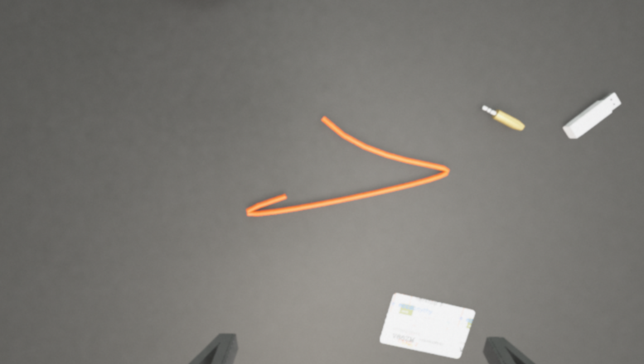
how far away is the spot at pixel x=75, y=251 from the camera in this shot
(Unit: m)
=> approx. 0.278 metres
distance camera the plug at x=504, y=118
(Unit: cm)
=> approx. 26.2 centimetres
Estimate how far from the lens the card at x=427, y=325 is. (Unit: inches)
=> approx. 11.7 inches
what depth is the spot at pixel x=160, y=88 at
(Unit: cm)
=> approx. 25.9 centimetres
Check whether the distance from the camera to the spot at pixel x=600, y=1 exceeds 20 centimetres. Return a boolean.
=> true
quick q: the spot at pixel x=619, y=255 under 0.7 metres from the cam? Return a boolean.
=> true
